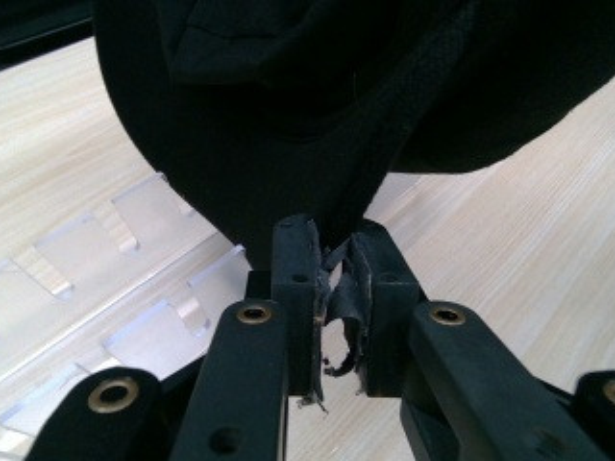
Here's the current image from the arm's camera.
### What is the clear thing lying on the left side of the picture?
A transparent plastic piece with notches

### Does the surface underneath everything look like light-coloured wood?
Yes, it has a pale wood-grain look.

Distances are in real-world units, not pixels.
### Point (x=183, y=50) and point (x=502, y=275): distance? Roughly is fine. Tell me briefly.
Around 215 millimeters.

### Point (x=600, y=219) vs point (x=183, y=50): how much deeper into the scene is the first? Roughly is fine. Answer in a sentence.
The gap is 132 millimeters.

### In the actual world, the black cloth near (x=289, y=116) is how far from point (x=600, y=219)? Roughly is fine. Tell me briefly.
Around 244 millimeters, point to point.

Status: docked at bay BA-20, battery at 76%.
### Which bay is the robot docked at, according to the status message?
BA-20

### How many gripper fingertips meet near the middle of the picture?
Two

